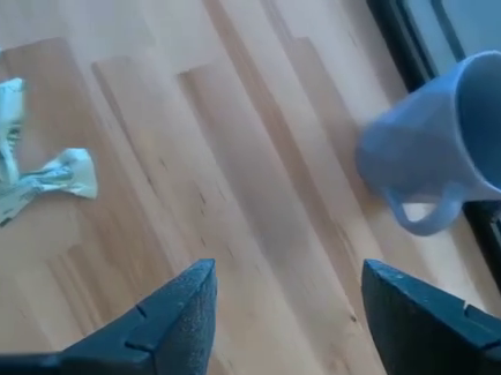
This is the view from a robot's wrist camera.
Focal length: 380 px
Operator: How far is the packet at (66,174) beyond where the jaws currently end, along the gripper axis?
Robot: That'd be 10.3 cm.
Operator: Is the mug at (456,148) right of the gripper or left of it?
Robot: Looks like right.
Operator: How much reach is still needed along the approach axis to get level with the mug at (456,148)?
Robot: About 10.6 cm, forward only.
